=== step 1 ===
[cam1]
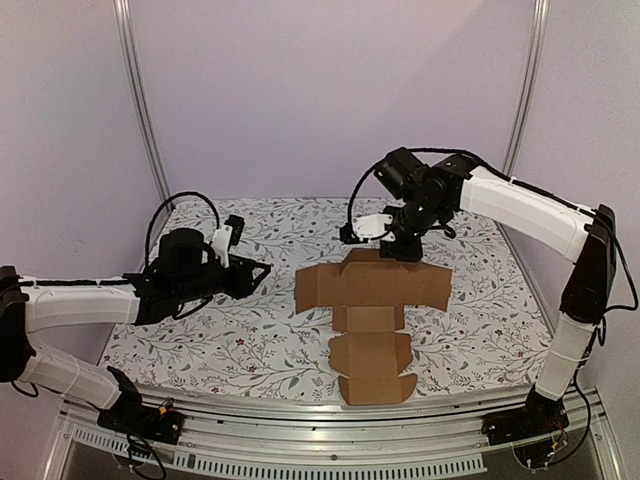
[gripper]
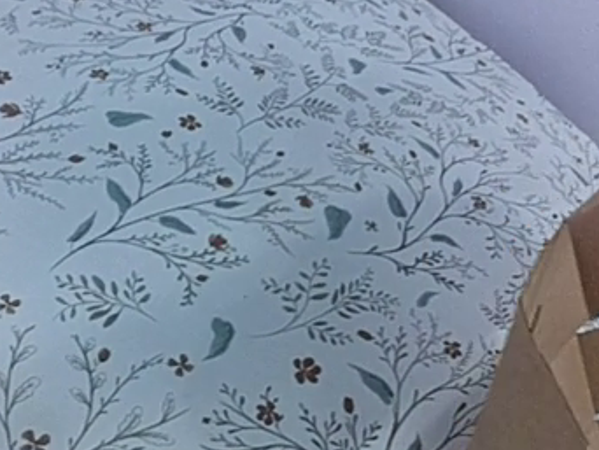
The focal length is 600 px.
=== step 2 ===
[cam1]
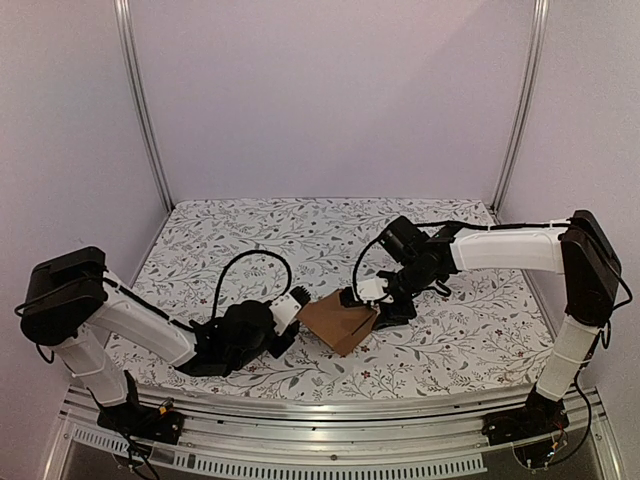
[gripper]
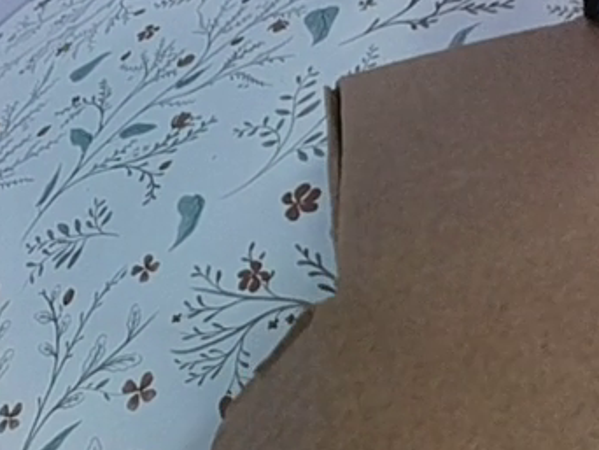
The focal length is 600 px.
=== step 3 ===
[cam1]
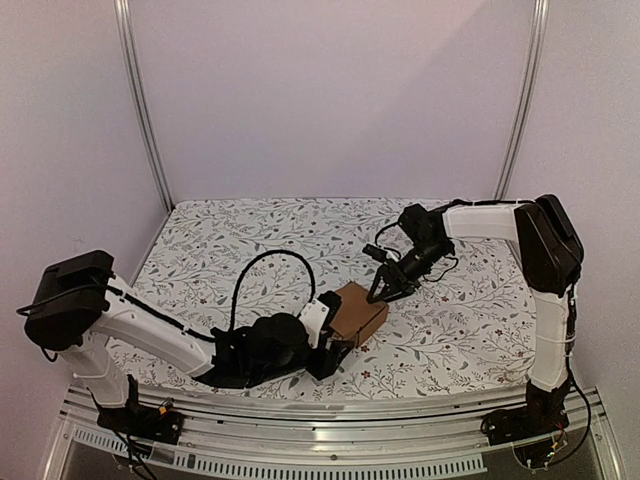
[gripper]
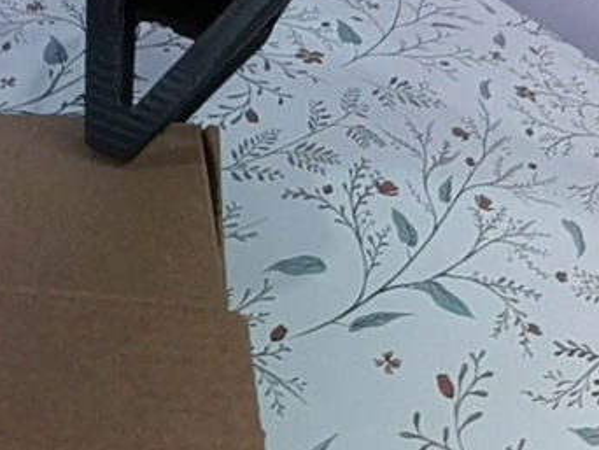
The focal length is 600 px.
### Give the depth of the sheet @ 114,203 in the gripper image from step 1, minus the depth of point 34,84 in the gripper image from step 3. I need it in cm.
4.9 centimetres.

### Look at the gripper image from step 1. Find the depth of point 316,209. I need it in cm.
40.3 centimetres.

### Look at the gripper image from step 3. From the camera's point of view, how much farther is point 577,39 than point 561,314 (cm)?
27.8 centimetres.

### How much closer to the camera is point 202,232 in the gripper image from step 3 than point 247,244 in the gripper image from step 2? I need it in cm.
8.3 centimetres.

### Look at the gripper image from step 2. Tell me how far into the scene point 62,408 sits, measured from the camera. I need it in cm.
20.6 centimetres.

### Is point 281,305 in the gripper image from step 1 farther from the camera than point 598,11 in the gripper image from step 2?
Yes.

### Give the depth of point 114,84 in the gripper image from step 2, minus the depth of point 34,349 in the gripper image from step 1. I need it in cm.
7.3 centimetres.

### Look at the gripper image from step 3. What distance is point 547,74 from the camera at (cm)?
44.0 centimetres.

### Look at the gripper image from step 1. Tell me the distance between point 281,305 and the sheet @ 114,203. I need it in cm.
11.5 centimetres.

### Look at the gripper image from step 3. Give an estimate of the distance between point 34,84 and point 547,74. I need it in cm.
37.3 centimetres.

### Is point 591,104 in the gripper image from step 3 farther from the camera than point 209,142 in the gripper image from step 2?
Yes.

